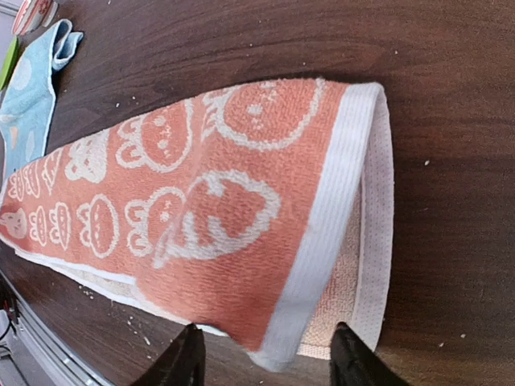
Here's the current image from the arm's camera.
To center on the blue towel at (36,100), the arm must translate left.
The remaining forward travel before the fingers are even with the blue towel is 22.3 cm.
To aim directly at the blue towel, the end effector must shift, in its own camera frame, up.
